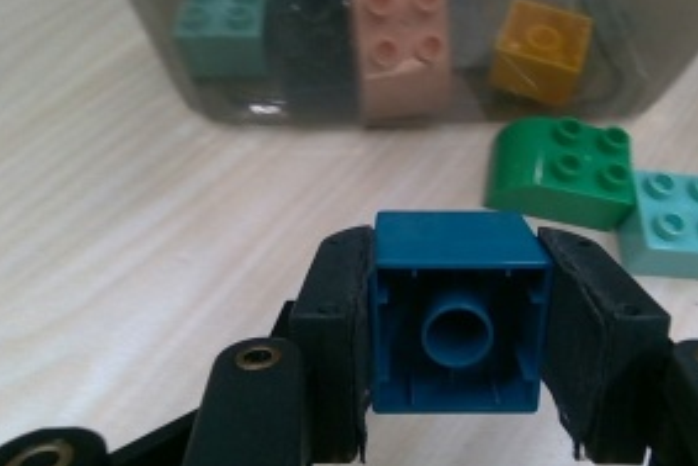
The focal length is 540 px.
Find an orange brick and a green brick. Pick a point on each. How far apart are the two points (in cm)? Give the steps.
Orange brick: pixel (400, 13), depth ≈ 16.0 cm
Green brick: pixel (561, 166), depth ≈ 18.1 cm
Difference in the image plane ≈ 6.9 cm
Depth difference = 18.1 - 16.0 = 2.1 cm
Total distance = √(difference in the image plane² + depth difference²) = √(6.9² + 2.1²) = 7.2 cm
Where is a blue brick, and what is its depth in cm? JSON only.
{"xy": [677, 235], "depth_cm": 17.2}
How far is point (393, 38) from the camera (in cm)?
16.9
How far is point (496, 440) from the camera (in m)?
0.157
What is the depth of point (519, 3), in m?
0.160
